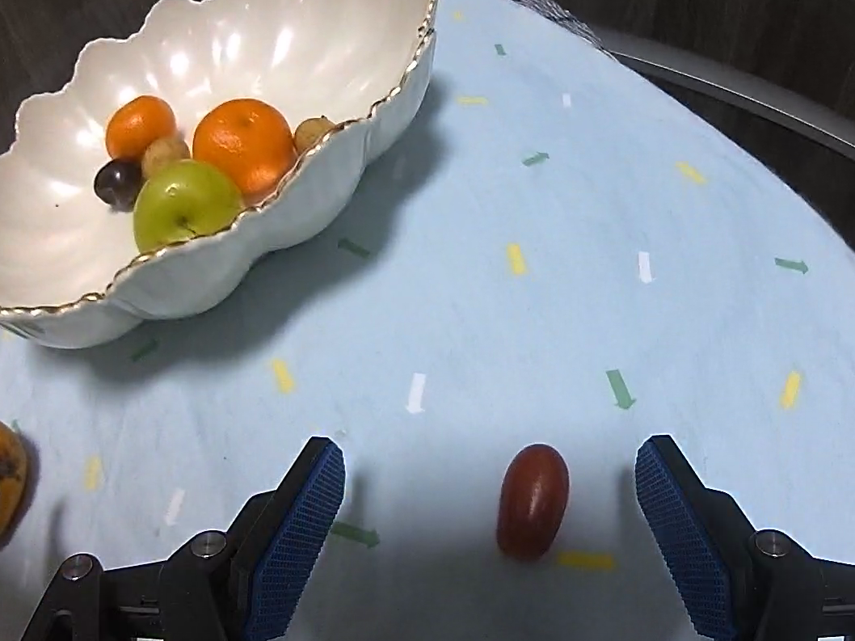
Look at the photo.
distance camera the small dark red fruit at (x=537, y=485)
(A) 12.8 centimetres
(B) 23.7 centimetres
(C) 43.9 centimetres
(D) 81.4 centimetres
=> (A) 12.8 centimetres
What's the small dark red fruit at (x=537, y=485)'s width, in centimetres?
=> 1.8 centimetres
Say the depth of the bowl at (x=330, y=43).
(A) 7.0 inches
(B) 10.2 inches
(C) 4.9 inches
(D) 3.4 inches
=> (B) 10.2 inches
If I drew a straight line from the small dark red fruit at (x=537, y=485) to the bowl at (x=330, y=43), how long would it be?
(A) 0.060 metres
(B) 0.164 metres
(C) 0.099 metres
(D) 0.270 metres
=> (D) 0.270 metres
